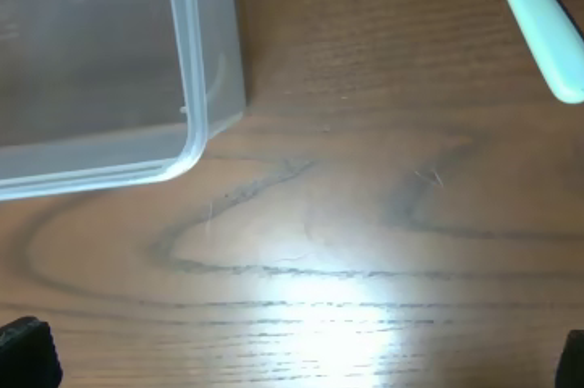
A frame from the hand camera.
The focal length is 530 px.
(1) Q: in the gripper's frame, how should the end effector translate to align with the teal spoon at (565, 59)? Report lengths in millimetres. Just the number. Positive means right and down.
Solution: +120, -21
(2) How much approach distance remains between the fingertips and the teal spoon at (565, 59)? Report lengths in millimetres. Just the number.
Solution: 167
